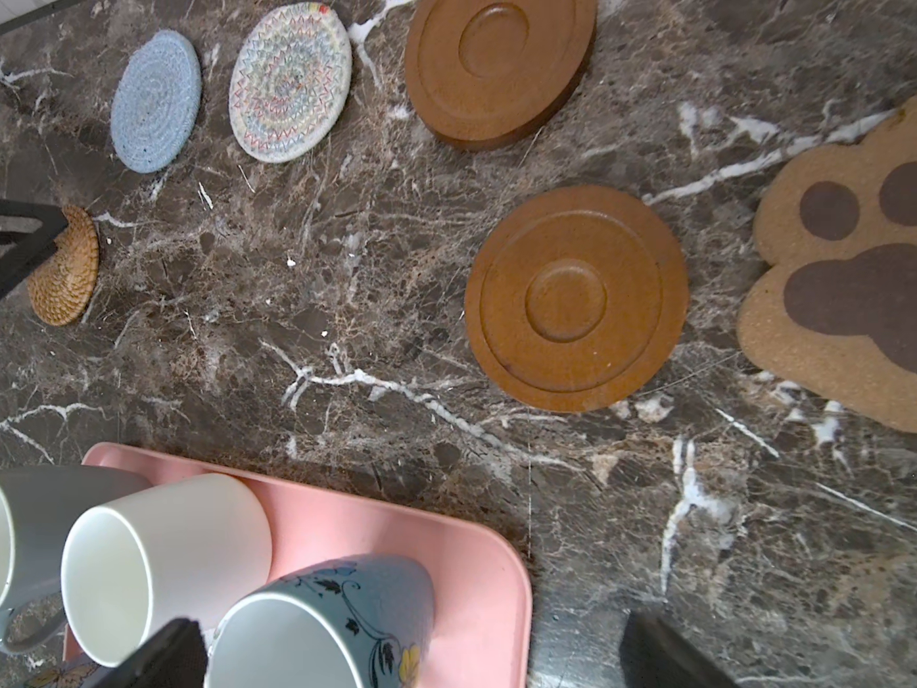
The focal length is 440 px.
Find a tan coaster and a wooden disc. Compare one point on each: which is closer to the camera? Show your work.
Tan coaster: pixel (61, 283), depth ≈ 41.1 cm
Wooden disc: pixel (578, 294), depth ≈ 22.9 cm
Compare the depths: 22.9 < 41.1
Closer to the camera: wooden disc
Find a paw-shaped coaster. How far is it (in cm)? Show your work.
Location: (894, 313)
Opposite edges: (891, 119), (891, 426)
Span in the image = 426 - 119 = 307 px
Physical span ≈ 11.9 cm
Depth = focal length · physical span / span in the image = 440 · 11.9 / 307 = 17.1 cm
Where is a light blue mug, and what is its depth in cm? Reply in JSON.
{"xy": [319, 650], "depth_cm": 23.4}
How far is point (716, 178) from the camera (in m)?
0.213
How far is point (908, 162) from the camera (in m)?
0.181
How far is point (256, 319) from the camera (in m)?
0.321
